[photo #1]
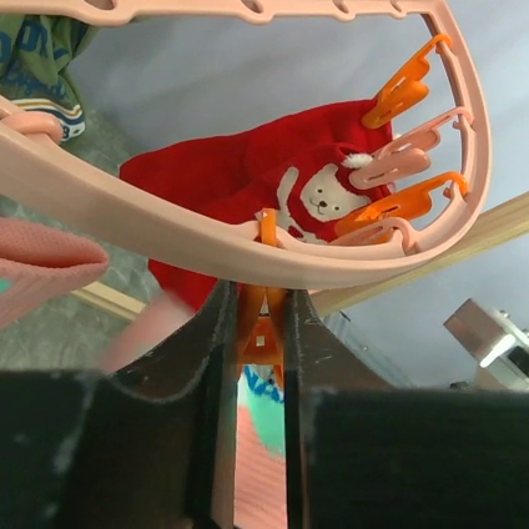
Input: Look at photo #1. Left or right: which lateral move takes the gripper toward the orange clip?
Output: Right
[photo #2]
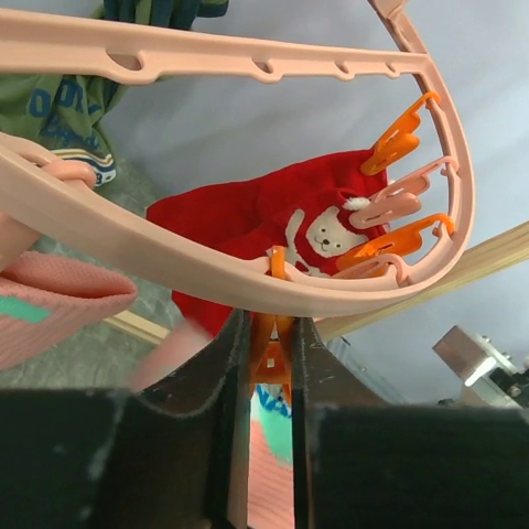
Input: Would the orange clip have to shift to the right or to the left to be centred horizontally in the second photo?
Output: Left
